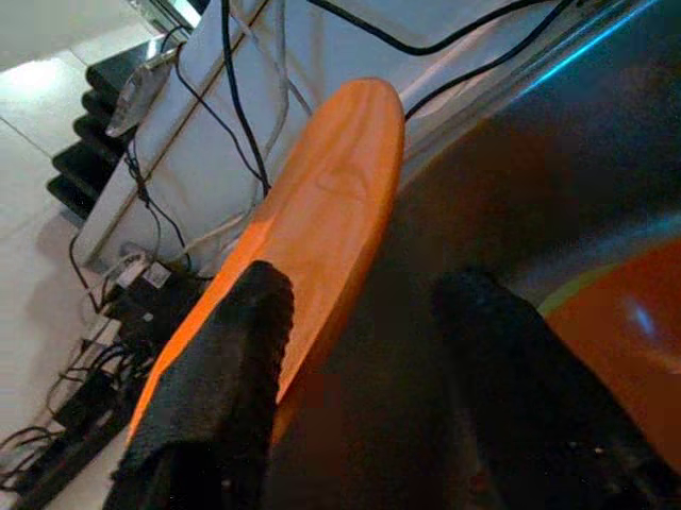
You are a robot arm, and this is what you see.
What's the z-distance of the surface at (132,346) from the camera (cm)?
68.2cm

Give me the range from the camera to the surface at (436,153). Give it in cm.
36.4cm

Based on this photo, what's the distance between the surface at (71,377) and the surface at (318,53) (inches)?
27.4in

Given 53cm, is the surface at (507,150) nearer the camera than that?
yes

